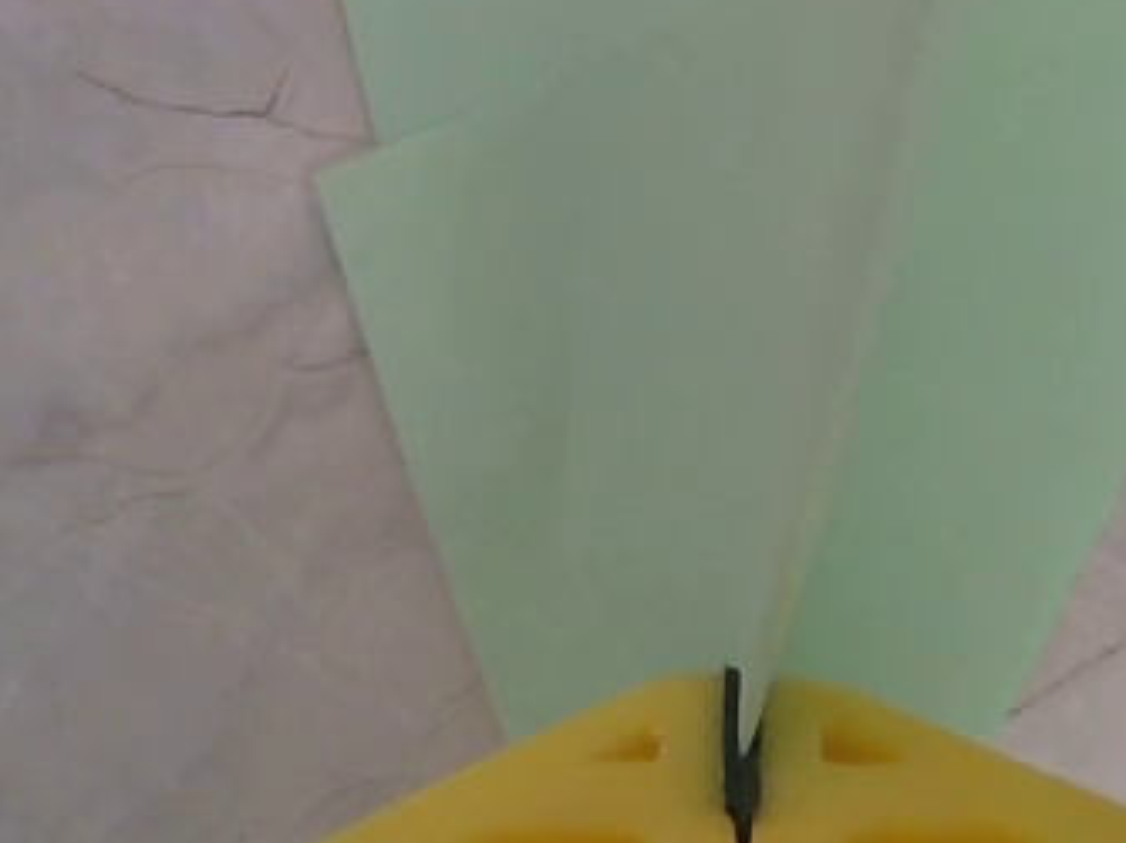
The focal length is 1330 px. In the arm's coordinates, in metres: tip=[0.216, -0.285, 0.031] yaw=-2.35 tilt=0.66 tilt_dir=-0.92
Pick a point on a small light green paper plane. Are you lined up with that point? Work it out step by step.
Small light green paper plane: pixel (807, 11)
Where the gripper would land if it went straight down: (721, 722)
Gap right in the picture ~ 0.007 m
Gap up in the picture ~ 0.061 m
Picture right, in the arm's axes = (cos(yaw), sin(yaw)) = (cos(-2.35), sin(-2.35)) = (-0.703, -0.711)
Picture up, in the arm's axes = (-sin(yaw), cos(yaw)) = (0.711, -0.703)
Move = gap right * picture right + gap up * picture up = 0.007 * (-0.703, -0.711) + 0.061 * (0.711, -0.703) = (0.038, -0.048) m
Goal = tip + move = (0.216, -0.285) + (0.038, -0.048) = (0.254, -0.333) m
Length of the move = sqrt(0.038**2 + (-0.048)**2) = 0.061 m
Lined up (within 0.02 m)? 0.061 >= 0.02, so no
